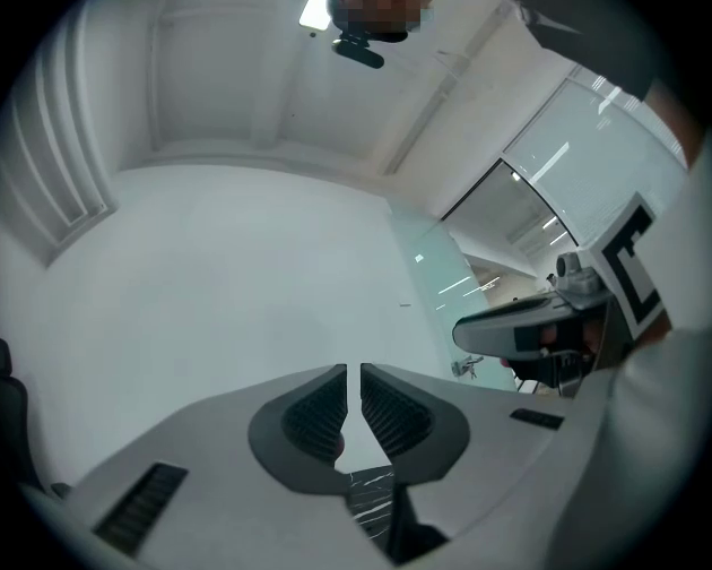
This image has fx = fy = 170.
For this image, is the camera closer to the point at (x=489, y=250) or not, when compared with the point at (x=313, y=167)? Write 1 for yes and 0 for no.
0
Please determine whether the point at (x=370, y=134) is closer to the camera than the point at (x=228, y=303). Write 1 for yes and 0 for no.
0
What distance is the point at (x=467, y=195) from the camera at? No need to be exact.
It's roughly 1.5 m from the lens.
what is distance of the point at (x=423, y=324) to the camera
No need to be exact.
1.0 m.
